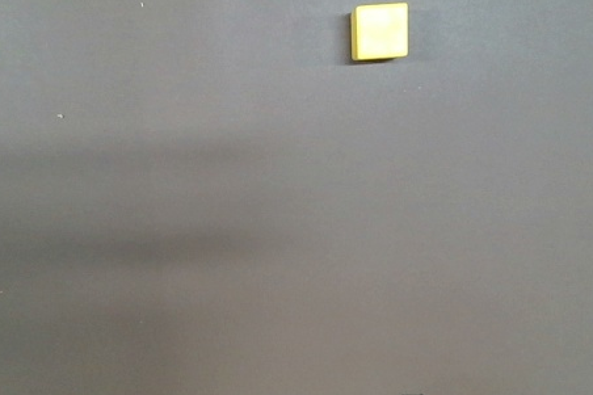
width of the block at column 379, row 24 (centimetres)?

I'd put it at 5.5 centimetres.

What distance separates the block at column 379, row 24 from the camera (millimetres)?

Approximately 503 millimetres.

